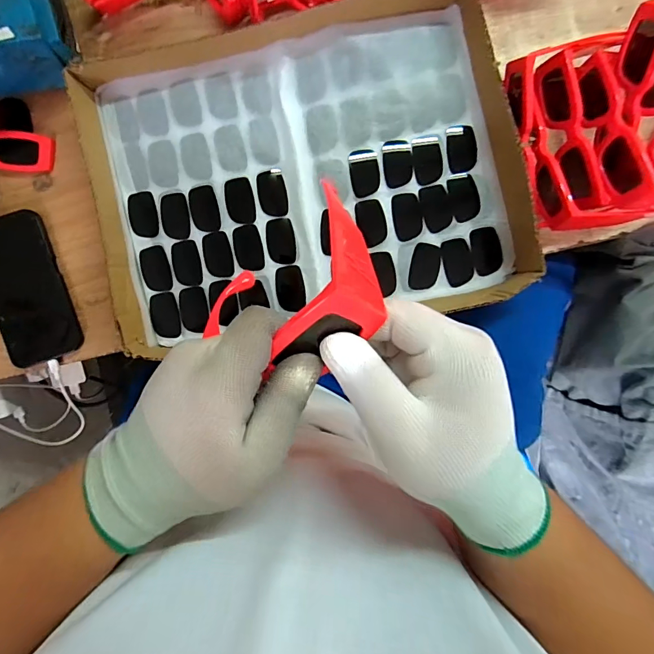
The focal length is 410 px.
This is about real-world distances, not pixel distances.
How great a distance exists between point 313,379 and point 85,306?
13.73 inches

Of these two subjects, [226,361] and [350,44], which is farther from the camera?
[350,44]

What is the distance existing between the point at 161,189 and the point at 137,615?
36.7cm

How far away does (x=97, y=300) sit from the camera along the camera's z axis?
438 mm

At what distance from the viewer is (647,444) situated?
517 mm

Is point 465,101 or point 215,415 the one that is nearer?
point 215,415

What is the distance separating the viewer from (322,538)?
0.854ft

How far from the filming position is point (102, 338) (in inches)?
17.54

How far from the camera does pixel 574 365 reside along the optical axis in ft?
1.882

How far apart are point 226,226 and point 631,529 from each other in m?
0.614

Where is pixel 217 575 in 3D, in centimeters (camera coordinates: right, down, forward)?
(-6.3, 13.5, 23.7)

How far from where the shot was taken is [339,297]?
7.88 inches

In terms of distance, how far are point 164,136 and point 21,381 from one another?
1.240 ft

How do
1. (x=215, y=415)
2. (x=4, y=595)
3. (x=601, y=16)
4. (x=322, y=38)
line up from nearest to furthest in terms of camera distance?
(x=215, y=415), (x=4, y=595), (x=322, y=38), (x=601, y=16)

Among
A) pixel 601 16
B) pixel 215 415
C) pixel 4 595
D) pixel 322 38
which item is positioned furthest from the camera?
pixel 601 16

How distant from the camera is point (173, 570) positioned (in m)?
0.238

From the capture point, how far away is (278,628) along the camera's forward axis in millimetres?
222

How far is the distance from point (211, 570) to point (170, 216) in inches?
13.03

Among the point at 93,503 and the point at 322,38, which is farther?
the point at 322,38

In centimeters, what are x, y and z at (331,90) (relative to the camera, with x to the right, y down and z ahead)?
(0.3, -25.4, 41.9)

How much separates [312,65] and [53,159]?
30.5cm

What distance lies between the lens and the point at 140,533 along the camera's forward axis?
0.216 meters

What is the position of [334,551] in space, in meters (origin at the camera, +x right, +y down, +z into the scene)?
(0.002, 0.128, 0.258)
